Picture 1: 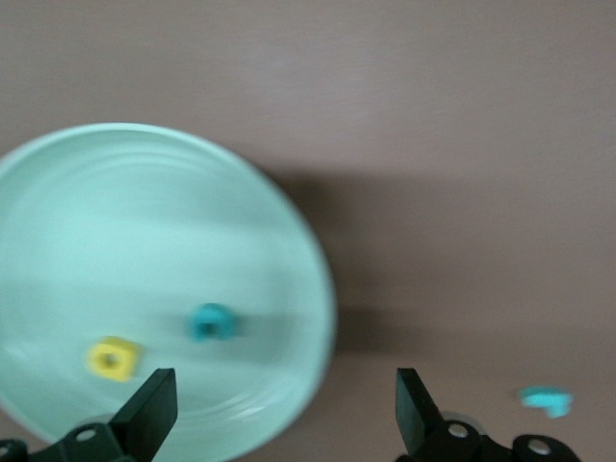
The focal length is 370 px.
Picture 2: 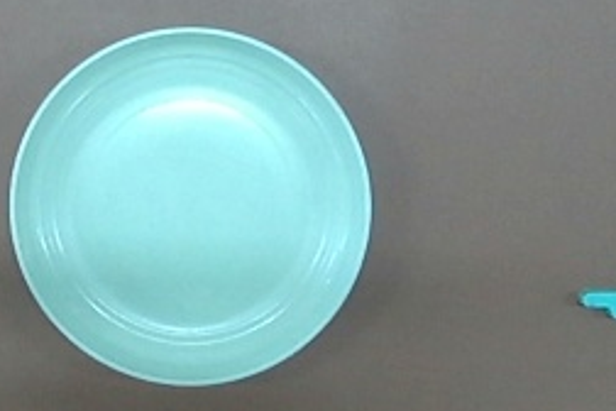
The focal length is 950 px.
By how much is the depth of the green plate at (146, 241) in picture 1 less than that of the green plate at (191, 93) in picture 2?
32.7 cm
